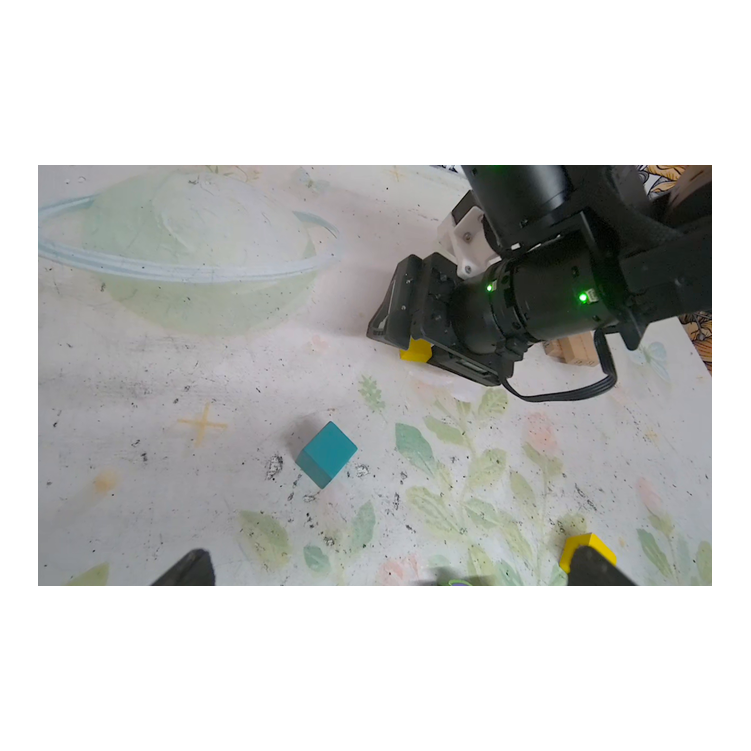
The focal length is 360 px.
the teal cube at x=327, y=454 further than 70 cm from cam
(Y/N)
N

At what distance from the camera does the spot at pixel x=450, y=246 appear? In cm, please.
33.0 cm.

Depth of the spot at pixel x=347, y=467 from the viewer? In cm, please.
30.3 cm.

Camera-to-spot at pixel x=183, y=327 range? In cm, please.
30.7 cm.

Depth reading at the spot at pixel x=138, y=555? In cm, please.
Depth: 23.2 cm.

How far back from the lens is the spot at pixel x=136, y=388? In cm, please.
Around 27.3 cm.

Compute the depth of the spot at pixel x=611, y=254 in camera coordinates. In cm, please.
Roughly 18.5 cm from the viewpoint.

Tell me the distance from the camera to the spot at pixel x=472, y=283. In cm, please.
Maybe 25.8 cm.

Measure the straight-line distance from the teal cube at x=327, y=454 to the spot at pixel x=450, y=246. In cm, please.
Just about 20.4 cm.

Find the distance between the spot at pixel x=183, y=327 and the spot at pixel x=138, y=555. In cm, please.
Just about 15.7 cm.

